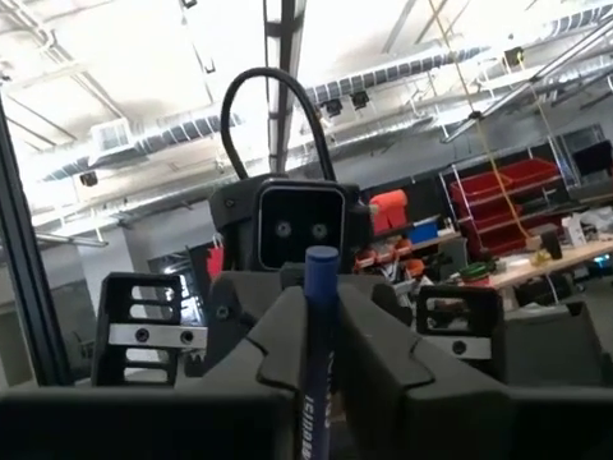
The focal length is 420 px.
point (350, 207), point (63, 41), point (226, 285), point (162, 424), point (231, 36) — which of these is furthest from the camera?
point (231, 36)

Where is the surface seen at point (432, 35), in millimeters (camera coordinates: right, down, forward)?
(1240, -1936, 4188)

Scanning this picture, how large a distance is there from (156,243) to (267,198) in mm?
4952

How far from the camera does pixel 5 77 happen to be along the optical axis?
2.668m

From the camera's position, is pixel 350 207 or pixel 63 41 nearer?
pixel 350 207

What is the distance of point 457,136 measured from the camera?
5.130 meters

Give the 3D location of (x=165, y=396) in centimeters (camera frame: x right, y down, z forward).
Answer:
(-1.2, 1.4, 3.4)

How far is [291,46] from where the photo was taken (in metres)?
2.156

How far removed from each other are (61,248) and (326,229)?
5347 mm

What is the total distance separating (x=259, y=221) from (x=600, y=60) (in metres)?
6.183

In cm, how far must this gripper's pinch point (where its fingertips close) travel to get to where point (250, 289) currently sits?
6.8

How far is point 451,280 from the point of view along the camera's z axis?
2557 millimetres

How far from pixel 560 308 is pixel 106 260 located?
450.0cm

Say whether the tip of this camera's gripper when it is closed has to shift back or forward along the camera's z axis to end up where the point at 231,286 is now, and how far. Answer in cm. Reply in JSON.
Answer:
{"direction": "forward", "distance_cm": 6.3}

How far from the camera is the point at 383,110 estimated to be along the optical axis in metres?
4.869

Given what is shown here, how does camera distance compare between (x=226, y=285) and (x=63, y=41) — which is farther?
(x=63, y=41)

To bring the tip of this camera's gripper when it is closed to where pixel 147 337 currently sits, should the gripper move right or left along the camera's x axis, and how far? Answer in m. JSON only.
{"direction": "left", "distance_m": 0.075}

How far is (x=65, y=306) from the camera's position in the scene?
4564 mm

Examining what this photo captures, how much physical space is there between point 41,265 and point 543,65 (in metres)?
5.618

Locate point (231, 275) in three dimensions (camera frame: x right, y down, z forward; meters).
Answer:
(-0.033, 0.020, 0.176)

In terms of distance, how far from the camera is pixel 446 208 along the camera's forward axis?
15.809 feet

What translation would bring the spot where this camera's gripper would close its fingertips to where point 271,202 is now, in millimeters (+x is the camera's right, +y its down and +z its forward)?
(-21, -33, 103)

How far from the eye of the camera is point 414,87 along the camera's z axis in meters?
4.802

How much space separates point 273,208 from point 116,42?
315.4 centimetres

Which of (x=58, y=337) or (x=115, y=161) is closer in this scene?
(x=58, y=337)

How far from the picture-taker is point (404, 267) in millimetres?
2242

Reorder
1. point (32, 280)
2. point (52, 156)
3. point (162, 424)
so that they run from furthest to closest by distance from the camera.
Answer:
point (52, 156), point (32, 280), point (162, 424)
